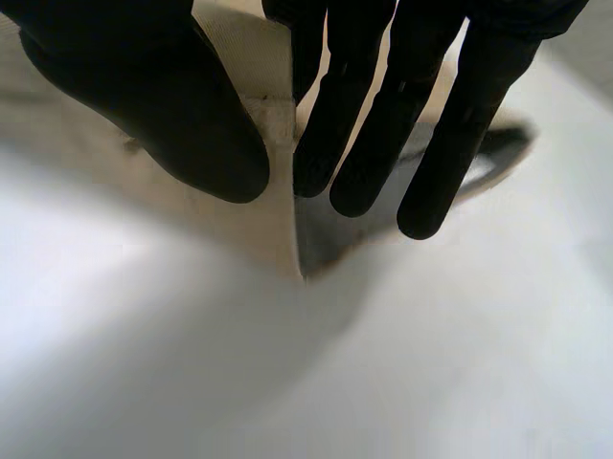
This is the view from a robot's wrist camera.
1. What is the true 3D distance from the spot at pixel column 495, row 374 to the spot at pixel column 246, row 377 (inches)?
Estimated: 5 inches.
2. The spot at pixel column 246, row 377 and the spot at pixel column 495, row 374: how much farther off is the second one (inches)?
Estimated 2 inches.
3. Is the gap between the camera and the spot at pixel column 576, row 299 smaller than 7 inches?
no
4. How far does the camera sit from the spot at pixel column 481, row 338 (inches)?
The spot at pixel column 481, row 338 sits about 8 inches away.
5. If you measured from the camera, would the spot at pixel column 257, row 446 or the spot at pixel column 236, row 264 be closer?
The spot at pixel column 257, row 446 is in front.
